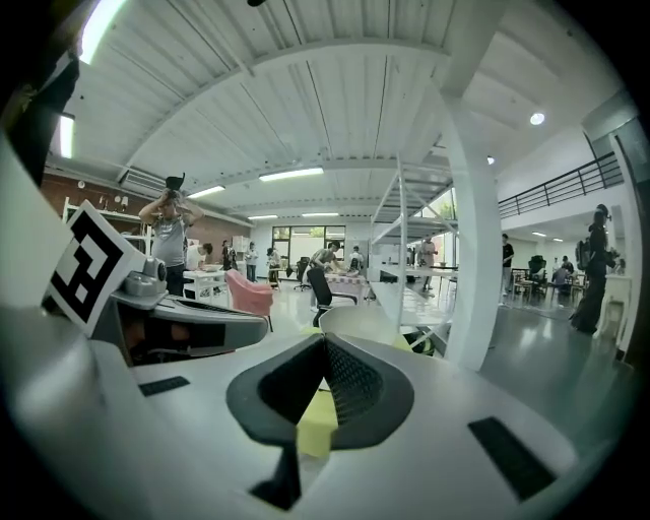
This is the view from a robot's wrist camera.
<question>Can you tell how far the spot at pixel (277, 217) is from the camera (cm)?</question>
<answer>518.1</answer>
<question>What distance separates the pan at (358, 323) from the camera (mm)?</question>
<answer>673</answer>
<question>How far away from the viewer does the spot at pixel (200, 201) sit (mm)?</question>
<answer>4298</answer>
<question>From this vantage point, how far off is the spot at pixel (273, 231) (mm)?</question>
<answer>5169</answer>
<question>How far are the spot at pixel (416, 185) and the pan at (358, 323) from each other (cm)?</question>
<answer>146.0</answer>
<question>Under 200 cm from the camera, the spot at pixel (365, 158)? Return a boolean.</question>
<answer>False</answer>
